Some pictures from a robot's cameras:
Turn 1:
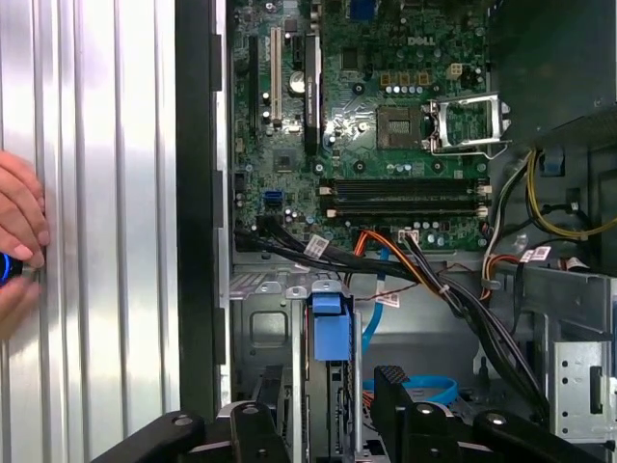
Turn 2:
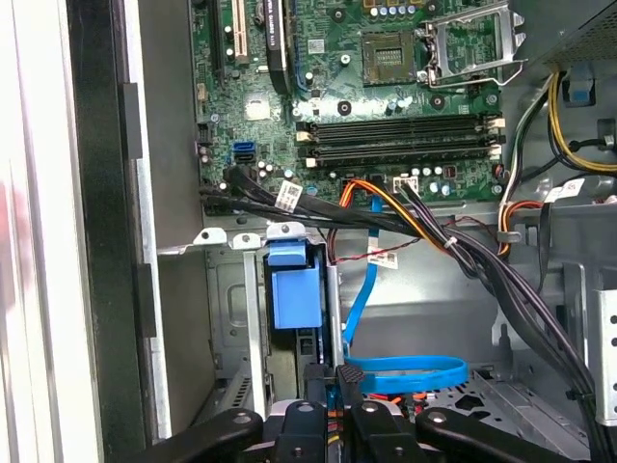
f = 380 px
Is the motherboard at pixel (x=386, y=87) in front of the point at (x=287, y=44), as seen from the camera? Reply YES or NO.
NO
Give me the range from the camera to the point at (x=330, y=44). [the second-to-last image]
around 0.365 m
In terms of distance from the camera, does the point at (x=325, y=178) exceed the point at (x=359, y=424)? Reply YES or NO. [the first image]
YES
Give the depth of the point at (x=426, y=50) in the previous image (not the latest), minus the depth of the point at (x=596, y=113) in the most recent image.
0.052 m
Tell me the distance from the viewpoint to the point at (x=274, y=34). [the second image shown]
around 0.238 m
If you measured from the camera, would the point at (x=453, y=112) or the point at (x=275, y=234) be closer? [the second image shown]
the point at (x=275, y=234)
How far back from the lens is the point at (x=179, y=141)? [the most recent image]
around 0.251 m
